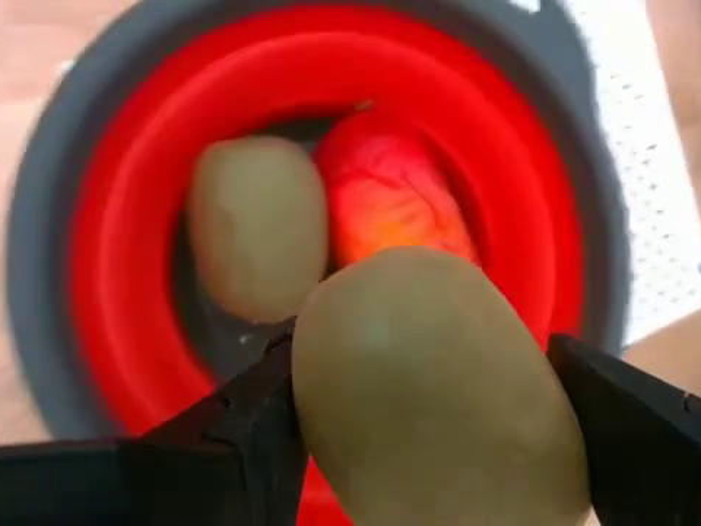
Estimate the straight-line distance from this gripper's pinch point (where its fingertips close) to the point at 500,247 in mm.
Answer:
112

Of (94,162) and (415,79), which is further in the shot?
(415,79)

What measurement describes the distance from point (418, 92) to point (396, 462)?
0.499 feet

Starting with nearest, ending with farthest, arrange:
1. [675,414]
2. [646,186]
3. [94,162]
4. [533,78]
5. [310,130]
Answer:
1. [675,414]
2. [94,162]
3. [533,78]
4. [310,130]
5. [646,186]

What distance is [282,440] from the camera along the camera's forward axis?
80 millimetres

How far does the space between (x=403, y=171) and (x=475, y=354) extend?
4.69 inches

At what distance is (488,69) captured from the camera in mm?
177

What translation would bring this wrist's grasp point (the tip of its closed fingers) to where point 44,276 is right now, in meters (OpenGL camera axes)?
(-0.099, 0.016, -0.022)

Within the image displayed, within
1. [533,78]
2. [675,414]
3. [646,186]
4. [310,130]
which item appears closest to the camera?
[675,414]

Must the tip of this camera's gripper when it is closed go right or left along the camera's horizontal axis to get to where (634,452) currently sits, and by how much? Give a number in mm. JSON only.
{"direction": "right", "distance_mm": 26}

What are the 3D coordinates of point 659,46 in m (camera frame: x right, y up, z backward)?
(0.318, 0.224, -0.458)

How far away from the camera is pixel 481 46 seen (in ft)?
0.553

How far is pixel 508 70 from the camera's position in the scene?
171 mm

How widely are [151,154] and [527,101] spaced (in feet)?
0.446

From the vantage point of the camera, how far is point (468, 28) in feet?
0.538

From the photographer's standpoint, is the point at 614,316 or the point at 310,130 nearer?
the point at 614,316

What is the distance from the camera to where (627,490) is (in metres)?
0.074

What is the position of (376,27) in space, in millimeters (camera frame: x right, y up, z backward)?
(10, 86, -172)

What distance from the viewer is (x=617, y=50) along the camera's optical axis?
0.913 feet

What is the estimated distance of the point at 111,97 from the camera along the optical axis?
136 millimetres

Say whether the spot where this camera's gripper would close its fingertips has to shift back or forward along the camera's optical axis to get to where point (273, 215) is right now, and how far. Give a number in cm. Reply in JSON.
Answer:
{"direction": "forward", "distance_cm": 6.3}

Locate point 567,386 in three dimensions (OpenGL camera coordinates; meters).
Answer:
(0.045, -0.026, -0.094)

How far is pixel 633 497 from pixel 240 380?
68 millimetres

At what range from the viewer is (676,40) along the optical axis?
463 mm

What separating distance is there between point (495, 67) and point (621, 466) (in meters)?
0.147

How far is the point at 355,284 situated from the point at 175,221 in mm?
119

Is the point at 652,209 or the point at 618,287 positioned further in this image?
the point at 652,209
